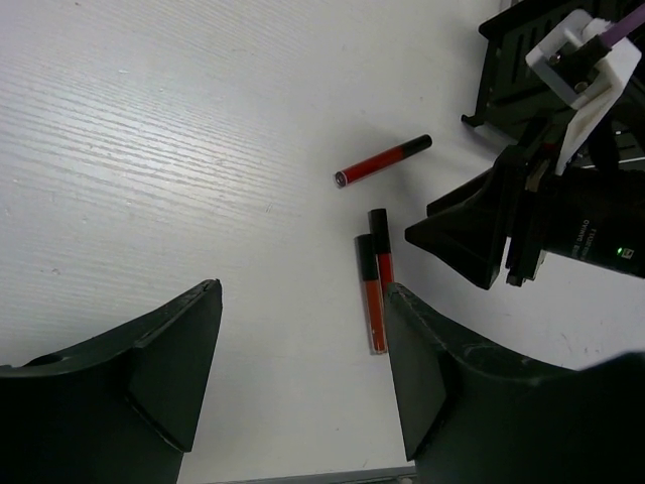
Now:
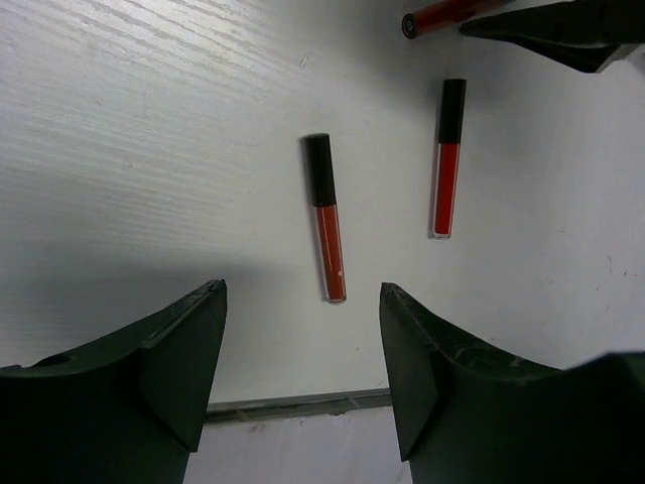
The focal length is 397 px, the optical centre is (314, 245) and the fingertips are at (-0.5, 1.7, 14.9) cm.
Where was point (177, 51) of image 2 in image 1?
[184, 212]
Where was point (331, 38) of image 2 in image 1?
[286, 193]
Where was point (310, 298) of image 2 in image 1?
[289, 382]
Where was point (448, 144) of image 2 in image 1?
[383, 254]
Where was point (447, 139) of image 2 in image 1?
[381, 250]
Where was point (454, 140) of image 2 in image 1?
[386, 250]
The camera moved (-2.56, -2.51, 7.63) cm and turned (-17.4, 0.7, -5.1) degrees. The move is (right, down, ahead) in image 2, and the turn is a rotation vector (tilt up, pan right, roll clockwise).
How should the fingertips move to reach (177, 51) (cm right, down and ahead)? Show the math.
Match in image 1: (184, 212)
Lens distortion: small
With the camera's turn undone = (184, 212) rotated by (17.4, -0.7, 5.1) degrees = (177, 70)
Parallax in y = 70 - 51 = 19 px
Pixels from centre = 70 - 245 = -175 px
Depth = (focal length · move down - pixels from centre · move ahead) / parallax = (397 · (-2.51) - (-175) · 7.63) / 19 = (-996.47 - (-1335.25)) / 19 = 338.78 / 19 = 17.8 cm
Right of the camera = (x - centre x) · depth / focal length = (177 - 314) · 17.8 / 397 = -6.1 cm
Down from the camera = (y - centre y) · depth / focal length = (51 - 245) · 17.8 / 397 = -8.7 cm
From the fingertips = (right, down, depth) - fingertips = (-6.1, -8.7, 17.8) - (-0.5, 1.7, 14.9) = (-5.6, -10.4, 2.9) cm
If I closed now, would that point be between the fingertips? no
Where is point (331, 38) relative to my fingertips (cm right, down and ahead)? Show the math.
Match in image 1: (286, 193)
Lens distortion: small
With the camera's turn undone = (286, 193) rotated by (17.4, -0.7, 5.1) degrees = (289, 58)
Parallax in x = 289 - 331 = -42 px
Pixels from centre = 289 - 314 = -25 px
Depth = (focal length · move right - pixels from centre · move ahead) / parallax = (397 · (-2.56) - (-25) · 7.63) / (-42) = (-1016.32 - (-190.75)) / (-42) = -825.57 / (-42) = 19.7 cm
Right of the camera = (x - centre x) · depth / focal length = (331 - 314) · 19.7 / 397 = 0.8 cm
Down from the camera = (y - centre y) · depth / focal length = (38 - 245) · 19.7 / 397 = -10.3 cm
From the fingertips = (right, down, depth) - fingertips = (0.8, -10.3, 19.7) - (-0.5, 1.7, 14.9) = (1.3, -12.0, 4.8) cm
If I closed now, would that point be between the fingertips? no
